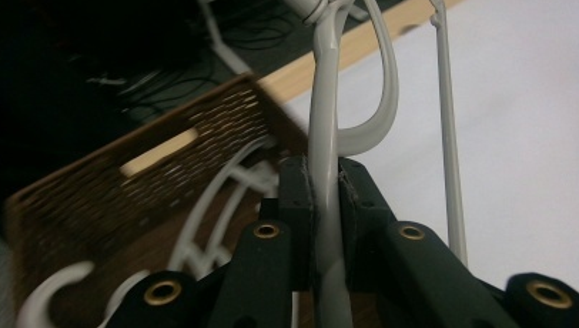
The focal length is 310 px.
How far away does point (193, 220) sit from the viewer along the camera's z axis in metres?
0.369

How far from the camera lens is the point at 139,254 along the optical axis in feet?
1.176

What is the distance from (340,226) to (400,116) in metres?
0.380

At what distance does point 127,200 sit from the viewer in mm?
355

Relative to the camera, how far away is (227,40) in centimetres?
182.2

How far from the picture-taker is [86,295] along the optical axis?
30.6 centimetres

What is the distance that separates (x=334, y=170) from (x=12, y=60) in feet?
4.002

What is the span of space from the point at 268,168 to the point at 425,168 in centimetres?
19.5

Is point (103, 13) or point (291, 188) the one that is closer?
point (291, 188)

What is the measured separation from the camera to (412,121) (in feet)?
1.386

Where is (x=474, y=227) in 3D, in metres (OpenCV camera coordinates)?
(0.200, 0.069, 0.331)

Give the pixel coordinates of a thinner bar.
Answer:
[449,156]

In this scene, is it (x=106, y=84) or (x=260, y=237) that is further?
(x=106, y=84)

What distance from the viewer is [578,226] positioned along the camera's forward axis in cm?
31.6

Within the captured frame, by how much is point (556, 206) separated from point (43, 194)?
0.525m

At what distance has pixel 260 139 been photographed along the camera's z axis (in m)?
0.404

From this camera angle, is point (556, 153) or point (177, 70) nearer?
point (556, 153)

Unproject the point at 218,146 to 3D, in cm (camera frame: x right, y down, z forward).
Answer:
(-8.6, -2.2, 38.0)
